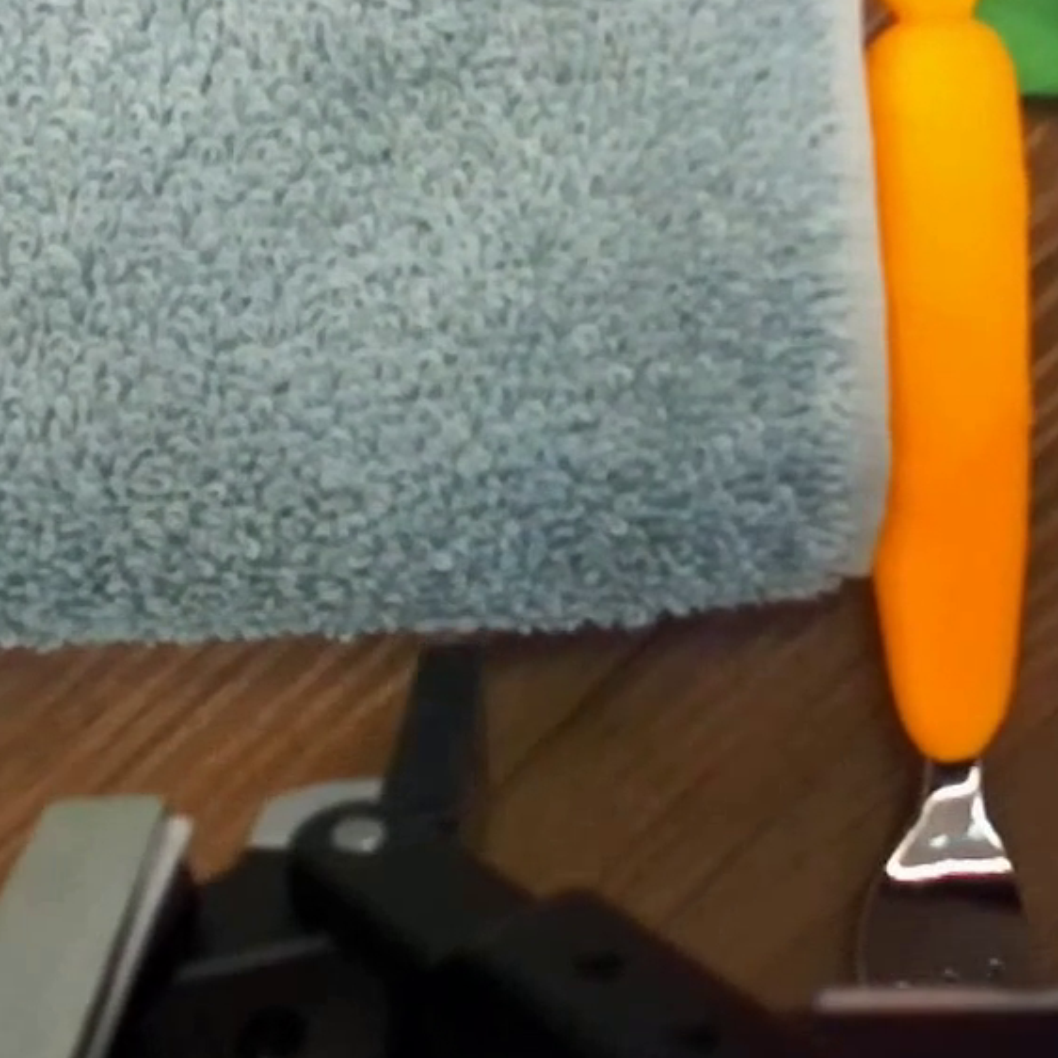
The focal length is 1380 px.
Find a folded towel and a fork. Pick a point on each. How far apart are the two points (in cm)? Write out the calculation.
Folded towel: at (140, 238), depth ≈ 15.7 cm
Fork: at (955, 386), depth ≈ 16.9 cm
Offset in the image plane ≈ 9.7 cm
Depth offset = 16.9 - 15.7 = 1.2 cm
Total distance = sqrt(offset in the image plane^2 + depth offset^2) = sqrt(9.7^2 + 1.2^2) = 9.8 cm
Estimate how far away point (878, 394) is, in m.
0.16
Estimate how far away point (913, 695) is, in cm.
17.6
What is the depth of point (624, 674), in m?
0.18
